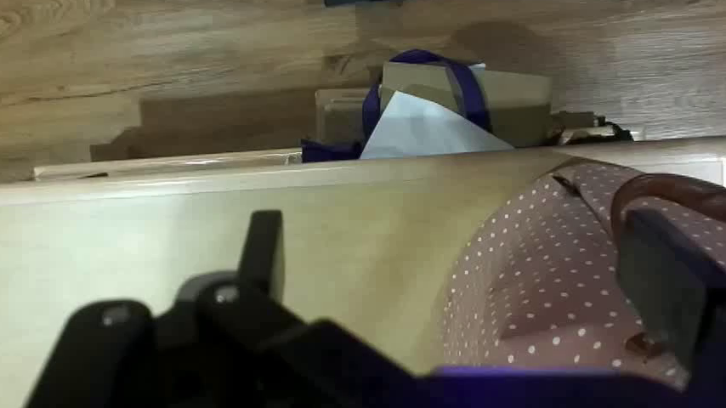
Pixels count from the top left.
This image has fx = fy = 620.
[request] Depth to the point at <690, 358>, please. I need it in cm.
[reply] 13.4 centimeters.
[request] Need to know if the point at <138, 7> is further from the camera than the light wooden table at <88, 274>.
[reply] Yes.
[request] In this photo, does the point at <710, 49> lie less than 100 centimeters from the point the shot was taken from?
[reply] No.
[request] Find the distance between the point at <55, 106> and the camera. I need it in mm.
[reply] 1519 millimeters.
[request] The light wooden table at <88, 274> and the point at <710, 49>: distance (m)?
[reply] 1.313 meters.
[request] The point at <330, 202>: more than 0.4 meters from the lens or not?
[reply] Yes.
